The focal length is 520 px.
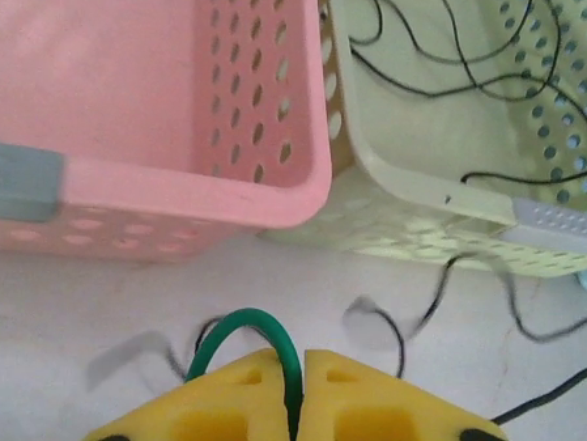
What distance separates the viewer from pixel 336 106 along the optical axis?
6.18 inches

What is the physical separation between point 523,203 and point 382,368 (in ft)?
0.306

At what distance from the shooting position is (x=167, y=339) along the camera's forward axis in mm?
181

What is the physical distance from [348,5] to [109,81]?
0.159m

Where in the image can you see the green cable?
(241, 321)

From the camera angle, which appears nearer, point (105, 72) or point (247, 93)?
point (247, 93)

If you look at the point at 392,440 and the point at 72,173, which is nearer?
the point at 392,440

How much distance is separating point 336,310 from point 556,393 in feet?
0.449

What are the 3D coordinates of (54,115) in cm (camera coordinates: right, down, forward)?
(-8.8, -3.8, 18.4)

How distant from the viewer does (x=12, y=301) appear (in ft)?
0.526

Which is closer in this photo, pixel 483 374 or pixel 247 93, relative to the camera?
pixel 247 93

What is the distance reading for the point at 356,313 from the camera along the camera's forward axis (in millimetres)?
225

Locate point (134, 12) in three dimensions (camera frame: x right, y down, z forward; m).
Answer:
(-0.070, -0.091, 0.218)

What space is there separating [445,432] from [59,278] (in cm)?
14.2

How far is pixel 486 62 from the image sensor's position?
0.349 meters

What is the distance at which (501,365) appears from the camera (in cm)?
25.8

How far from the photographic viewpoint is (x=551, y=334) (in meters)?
0.286

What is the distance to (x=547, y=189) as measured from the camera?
305 millimetres
